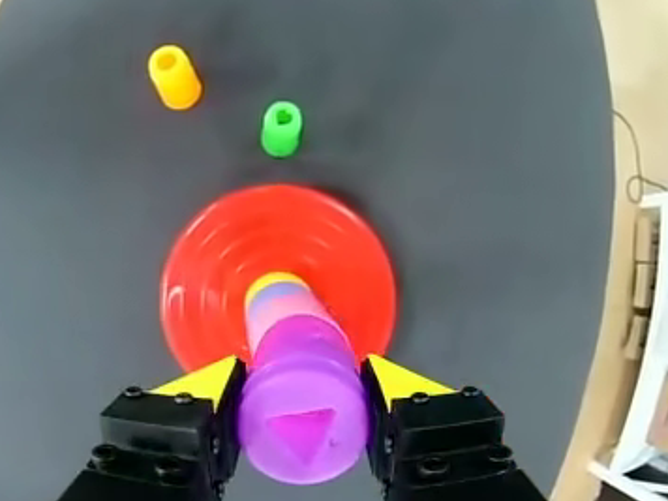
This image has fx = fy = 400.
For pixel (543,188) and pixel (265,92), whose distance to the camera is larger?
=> Pixel (543,188).
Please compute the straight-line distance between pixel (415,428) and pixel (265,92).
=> 0.277 m.
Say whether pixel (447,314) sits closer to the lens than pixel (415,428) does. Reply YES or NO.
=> NO.
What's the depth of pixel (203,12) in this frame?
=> 0.280 m.
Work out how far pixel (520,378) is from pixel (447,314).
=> 0.110 m.
